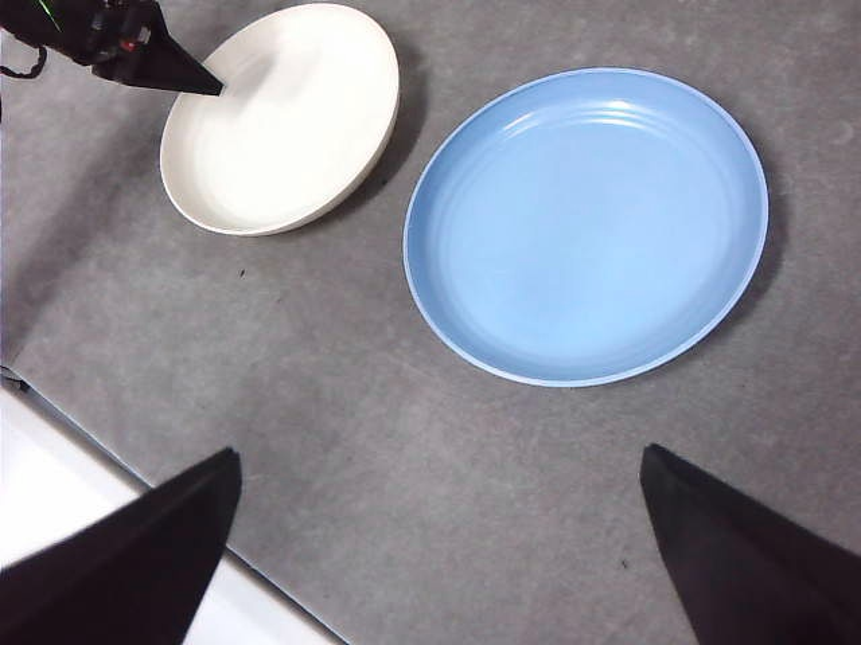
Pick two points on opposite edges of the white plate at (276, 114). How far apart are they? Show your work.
True span: about 19.5 cm
Edges: (187, 217), (378, 26)
Span in the image = sqrt((378 - 187)^2 + (217 - 26)^2) = 270 px
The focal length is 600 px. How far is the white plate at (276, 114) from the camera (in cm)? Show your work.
Depth = focal length * true span / span in the image = 600 * 19.5 / 270 = 43.3 cm
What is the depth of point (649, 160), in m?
0.359
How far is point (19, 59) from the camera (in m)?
0.646
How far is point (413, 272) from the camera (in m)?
0.366
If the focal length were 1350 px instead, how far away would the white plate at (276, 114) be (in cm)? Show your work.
Depth = focal length * true span / span in the image = 1350 * 19.5 / 270 = 97.5 cm
